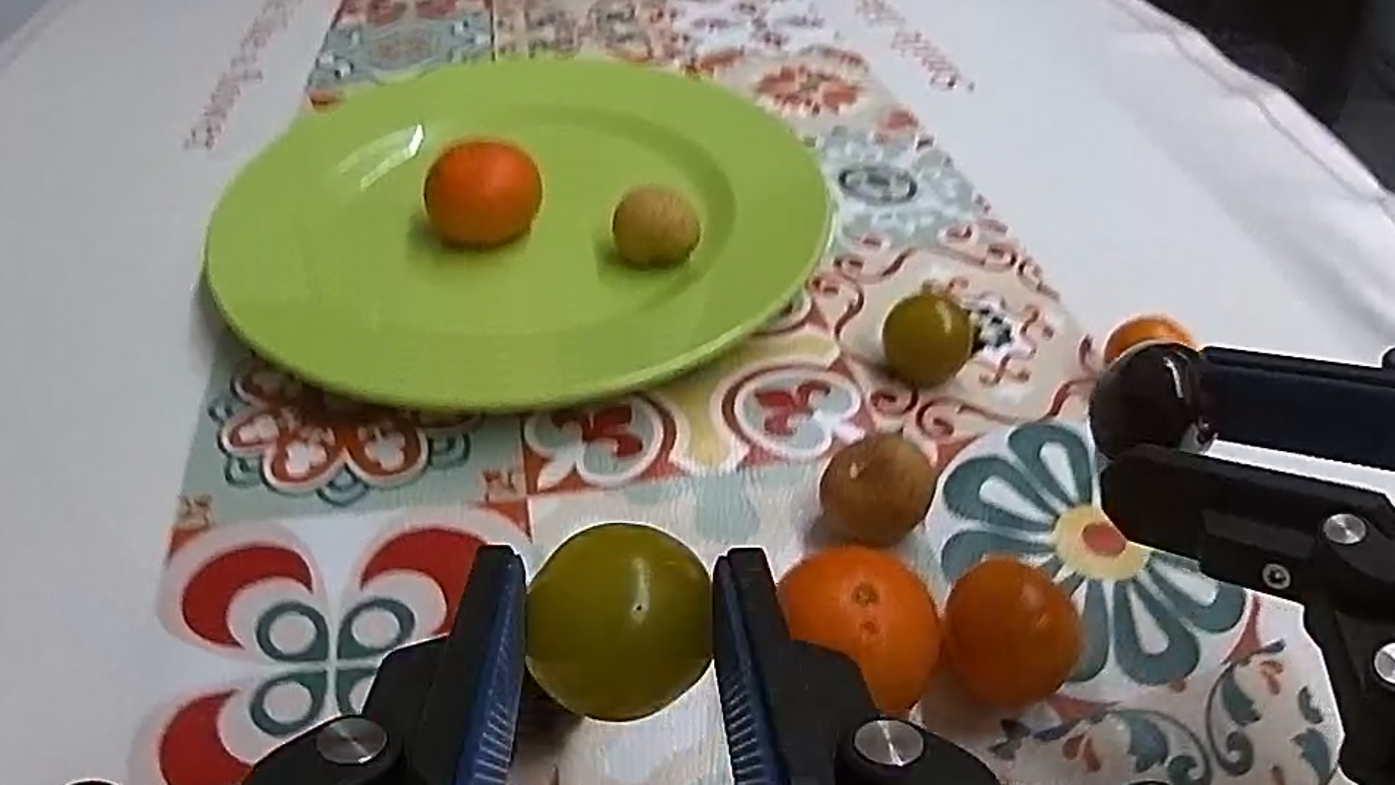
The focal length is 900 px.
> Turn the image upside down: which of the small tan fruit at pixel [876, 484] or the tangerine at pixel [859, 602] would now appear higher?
the tangerine
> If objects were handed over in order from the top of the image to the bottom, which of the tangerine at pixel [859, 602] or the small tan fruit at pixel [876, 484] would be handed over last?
the tangerine
